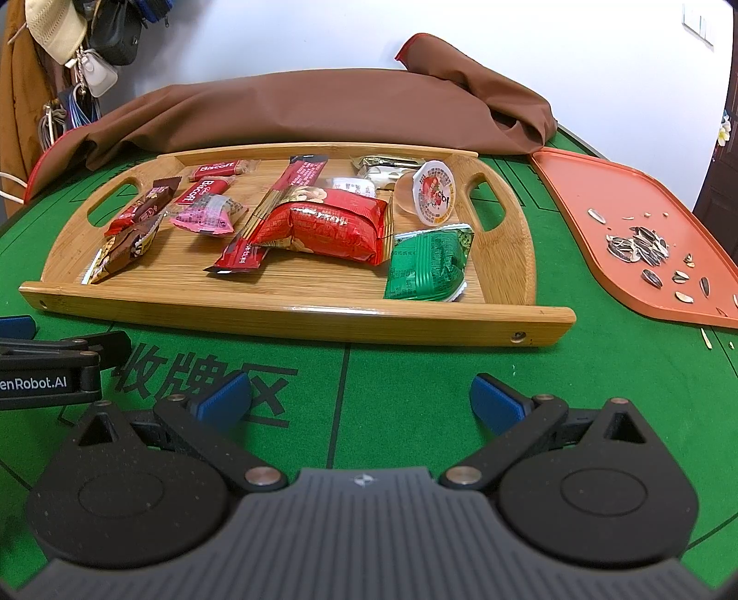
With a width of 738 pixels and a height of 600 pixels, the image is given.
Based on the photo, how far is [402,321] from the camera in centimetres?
15.7

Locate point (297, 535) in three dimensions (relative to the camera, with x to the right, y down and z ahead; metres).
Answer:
(-0.010, 0.036, 0.042)

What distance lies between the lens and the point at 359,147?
34.0cm

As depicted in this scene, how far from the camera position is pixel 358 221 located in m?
0.20

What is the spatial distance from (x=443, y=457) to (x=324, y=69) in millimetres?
535

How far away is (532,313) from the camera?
0.16 metres

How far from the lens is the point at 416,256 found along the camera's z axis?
0.601ft

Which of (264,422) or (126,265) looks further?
(126,265)

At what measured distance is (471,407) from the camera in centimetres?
14.7

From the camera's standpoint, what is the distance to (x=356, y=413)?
0.15 meters

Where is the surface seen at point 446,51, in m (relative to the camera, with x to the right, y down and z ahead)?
(0.154, -0.456, 0.517)

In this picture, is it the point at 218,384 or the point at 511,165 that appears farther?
the point at 511,165

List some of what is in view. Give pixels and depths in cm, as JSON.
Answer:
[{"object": "orange dish", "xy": [623, 222], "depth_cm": 29.1}, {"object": "green packet", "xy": [429, 266], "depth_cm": 17.5}, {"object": "jelly cup", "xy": [431, 194], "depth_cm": 23.5}, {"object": "red peanut bag", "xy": [328, 226], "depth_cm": 19.3}]

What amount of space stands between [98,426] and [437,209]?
0.24 m

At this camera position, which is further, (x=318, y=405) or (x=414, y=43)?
(x=414, y=43)

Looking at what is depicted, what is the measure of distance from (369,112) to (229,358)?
1.233ft

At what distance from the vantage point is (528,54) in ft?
2.25

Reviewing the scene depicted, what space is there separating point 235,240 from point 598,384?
24.0cm
